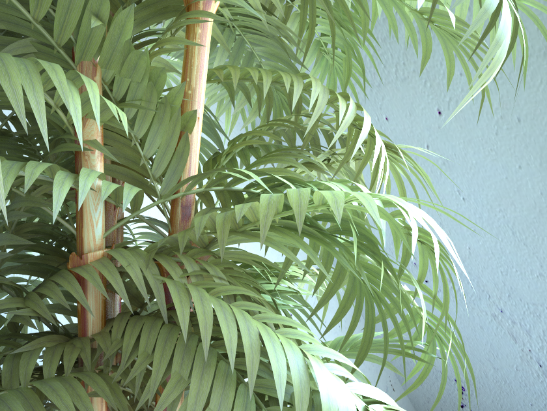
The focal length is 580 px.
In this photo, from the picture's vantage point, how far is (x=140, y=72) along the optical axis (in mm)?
484

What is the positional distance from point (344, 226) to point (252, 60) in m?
0.33

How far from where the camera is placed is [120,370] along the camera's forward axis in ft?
1.42

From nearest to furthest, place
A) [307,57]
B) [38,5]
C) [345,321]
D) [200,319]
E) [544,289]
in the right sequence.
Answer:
[200,319] → [38,5] → [307,57] → [544,289] → [345,321]

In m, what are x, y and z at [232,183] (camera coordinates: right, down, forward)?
(-0.04, -0.02, 0.54)

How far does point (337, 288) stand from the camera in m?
0.63

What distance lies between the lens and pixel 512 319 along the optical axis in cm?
169

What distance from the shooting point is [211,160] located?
661 mm

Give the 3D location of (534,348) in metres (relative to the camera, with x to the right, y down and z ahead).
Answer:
(0.75, 0.41, 1.70)

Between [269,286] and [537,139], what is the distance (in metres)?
0.86

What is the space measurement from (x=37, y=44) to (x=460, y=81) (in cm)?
106

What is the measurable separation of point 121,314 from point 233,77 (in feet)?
0.88

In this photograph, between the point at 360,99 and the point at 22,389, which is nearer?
the point at 22,389

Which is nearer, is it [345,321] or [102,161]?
[102,161]

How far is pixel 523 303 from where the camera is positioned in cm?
162

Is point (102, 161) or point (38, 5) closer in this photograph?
point (38, 5)

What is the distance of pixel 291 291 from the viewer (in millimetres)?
728

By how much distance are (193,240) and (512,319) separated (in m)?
1.42

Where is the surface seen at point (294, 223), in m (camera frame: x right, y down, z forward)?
(0.02, 0.02, 0.52)

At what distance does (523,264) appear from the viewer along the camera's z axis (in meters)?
1.53

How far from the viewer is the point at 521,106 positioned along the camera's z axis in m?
1.26

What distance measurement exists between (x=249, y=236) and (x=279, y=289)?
0.21 metres

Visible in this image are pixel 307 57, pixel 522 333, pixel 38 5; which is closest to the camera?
pixel 38 5
